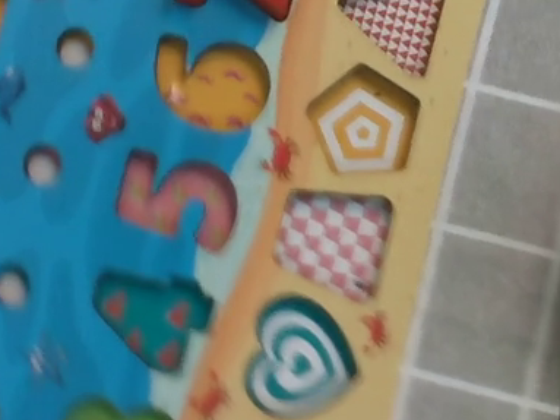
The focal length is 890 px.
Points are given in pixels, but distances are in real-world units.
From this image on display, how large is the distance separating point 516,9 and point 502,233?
0.249 ft

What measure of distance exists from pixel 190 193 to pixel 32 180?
5.4cm

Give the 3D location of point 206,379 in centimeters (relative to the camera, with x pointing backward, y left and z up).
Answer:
(-29.7, 2.4, -5.7)

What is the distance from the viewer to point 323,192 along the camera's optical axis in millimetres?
301

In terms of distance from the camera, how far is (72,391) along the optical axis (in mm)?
298

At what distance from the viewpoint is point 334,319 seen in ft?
0.97

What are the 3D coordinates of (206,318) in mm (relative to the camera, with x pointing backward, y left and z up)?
(-300, 25, -37)

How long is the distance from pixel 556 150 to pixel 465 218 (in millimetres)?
37

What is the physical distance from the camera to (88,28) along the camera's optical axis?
12.31 inches

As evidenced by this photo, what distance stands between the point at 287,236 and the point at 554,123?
0.10 meters

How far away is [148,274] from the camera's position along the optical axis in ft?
0.99

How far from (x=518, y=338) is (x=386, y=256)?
51 millimetres

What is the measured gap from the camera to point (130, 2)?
31.3 cm

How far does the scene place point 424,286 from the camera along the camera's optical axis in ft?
0.97

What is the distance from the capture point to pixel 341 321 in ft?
0.97

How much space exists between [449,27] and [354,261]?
86mm

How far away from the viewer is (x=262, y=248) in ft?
0.99

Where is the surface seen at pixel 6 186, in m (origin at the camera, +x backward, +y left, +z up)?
(-0.307, 0.093, 0.008)
